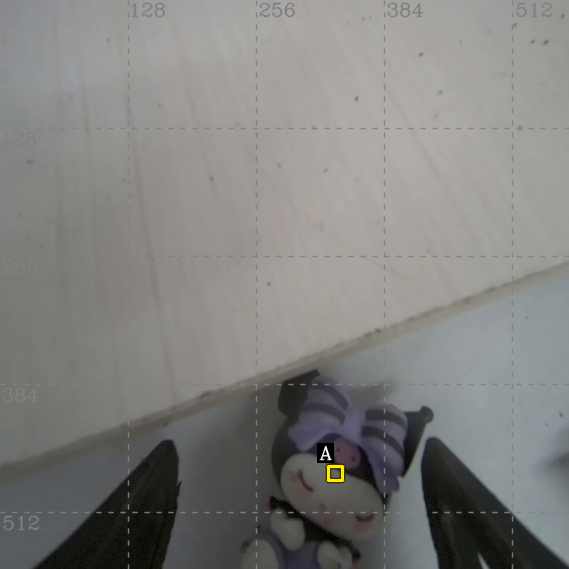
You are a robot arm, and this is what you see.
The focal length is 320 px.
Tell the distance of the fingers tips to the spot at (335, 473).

around 1.6 cm

